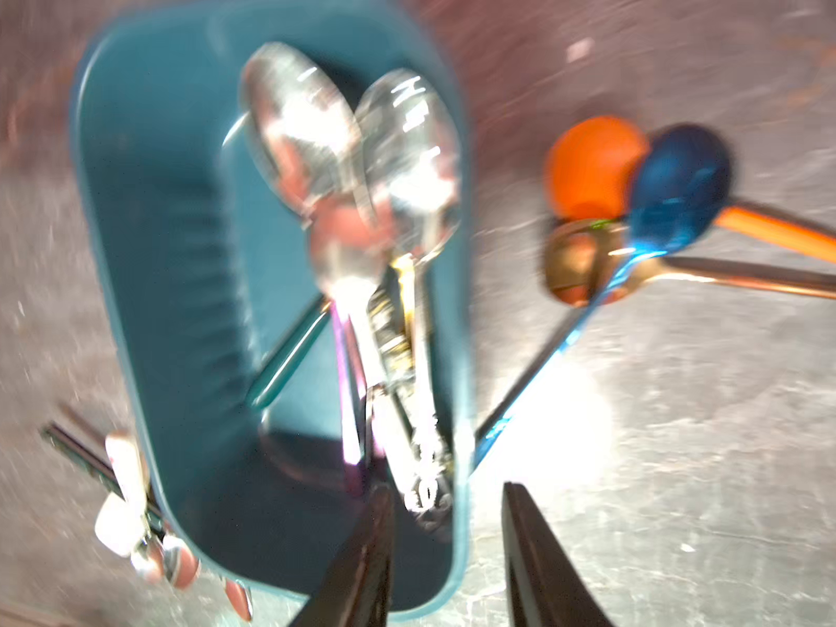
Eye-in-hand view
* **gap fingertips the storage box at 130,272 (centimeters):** 17
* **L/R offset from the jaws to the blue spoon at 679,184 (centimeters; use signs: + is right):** +10
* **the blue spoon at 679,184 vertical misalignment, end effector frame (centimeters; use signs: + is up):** +6
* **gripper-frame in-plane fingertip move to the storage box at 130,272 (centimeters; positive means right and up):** -15, +3
